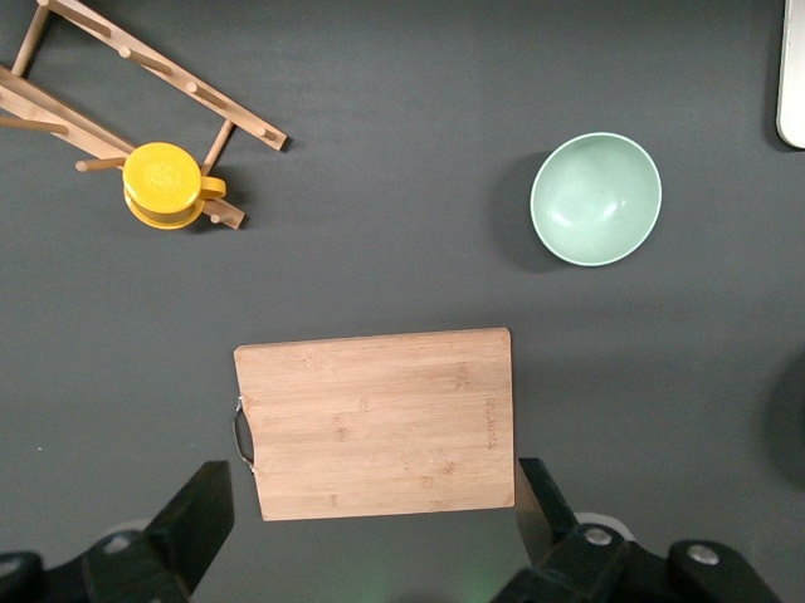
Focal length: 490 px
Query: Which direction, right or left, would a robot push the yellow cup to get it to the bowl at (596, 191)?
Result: right
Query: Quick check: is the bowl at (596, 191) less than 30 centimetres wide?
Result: yes
